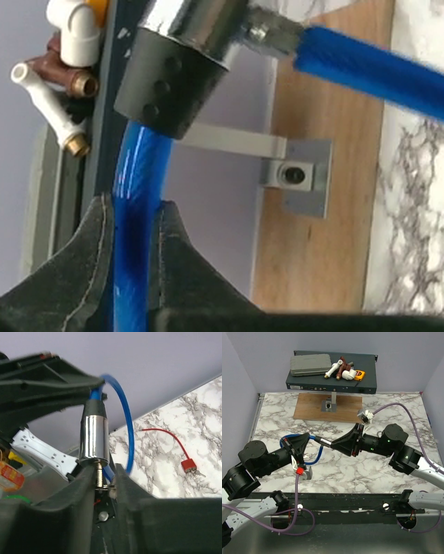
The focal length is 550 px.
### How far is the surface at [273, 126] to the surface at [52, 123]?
393 mm

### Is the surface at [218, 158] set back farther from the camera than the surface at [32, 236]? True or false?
true

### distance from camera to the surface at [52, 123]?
512 mm

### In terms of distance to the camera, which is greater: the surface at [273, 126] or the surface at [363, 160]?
the surface at [273, 126]

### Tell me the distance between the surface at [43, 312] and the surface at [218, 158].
771 mm

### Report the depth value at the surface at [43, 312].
74 mm

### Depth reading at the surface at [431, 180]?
568 mm

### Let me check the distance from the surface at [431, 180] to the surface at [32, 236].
398 mm

